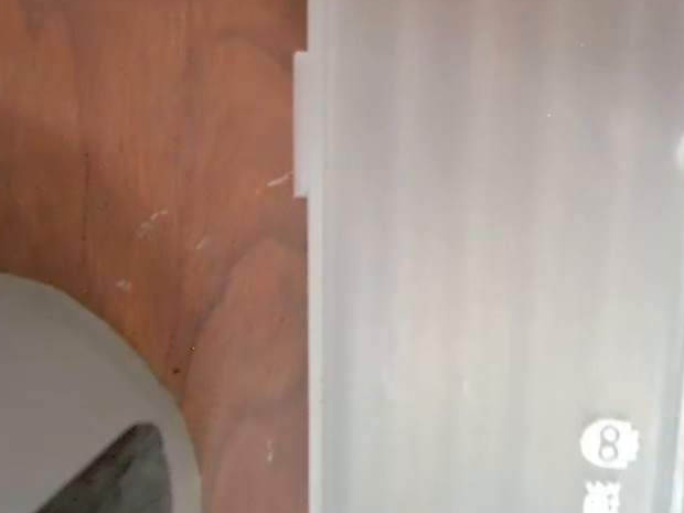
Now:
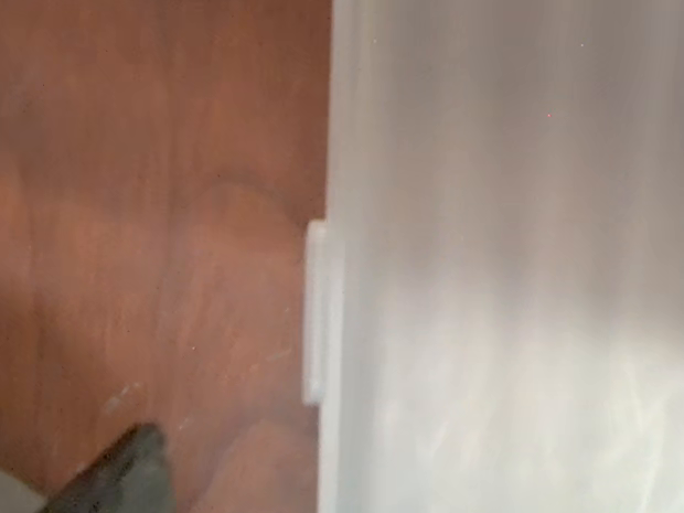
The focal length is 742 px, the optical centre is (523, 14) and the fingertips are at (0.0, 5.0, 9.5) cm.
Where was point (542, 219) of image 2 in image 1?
[477, 41]
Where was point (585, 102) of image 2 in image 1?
out of view
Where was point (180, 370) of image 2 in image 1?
[198, 197]
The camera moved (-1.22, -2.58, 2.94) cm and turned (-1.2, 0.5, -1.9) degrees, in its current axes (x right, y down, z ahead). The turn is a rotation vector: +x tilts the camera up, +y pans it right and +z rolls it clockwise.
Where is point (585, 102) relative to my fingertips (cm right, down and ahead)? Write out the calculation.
Same point in image 1: out of view, so can't triangulate
Depth by eye ≈ 11.0 cm
Right of the camera = (x - centre x) · depth / focal length = (585 - 523) · 11.0 / 742 = 0.9 cm
Down from the camera = (y - centre y) · depth / focal length = (102 - 14) · 11.0 / 742 = 1.3 cm
Offset = (right, down, depth) - fingertips = (0.9, 1.3, 11.0) - (0.0, 5.0, 9.5) = (0.9, -3.7, 1.5) cm
Between the fingers? no
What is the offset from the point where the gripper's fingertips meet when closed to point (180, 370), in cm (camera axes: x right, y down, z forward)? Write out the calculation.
Same point in image 1: (198, 197)
Lens distortion: small
Corrected for the turn = (198, 197) rotated by (1.2, -0.5, 1.9) degrees = (186, 170)
Disparity in y = 170 - 370 = -200 px
Pixels from centre = 170 - 14 = 156 px
Depth = (focal length · move down - pixels from centre · move ahead) / disparity = (742 · (-2.58) - 156 · 2.94) / (-200) = (-1914.36 - 458.64) / (-200) = -2373 / (-200) = 11.9 cm
Right of the camera ≈ -5.5 cm
Down from the camera ≈ 5.3 cm
Offset = (right, down, depth) - fingertips = (-5.5, 5.3, 11.9) - (0.0, 5.0, 9.5) = (-5.5, 0.3, 2.4) cm
Between the fingers? no
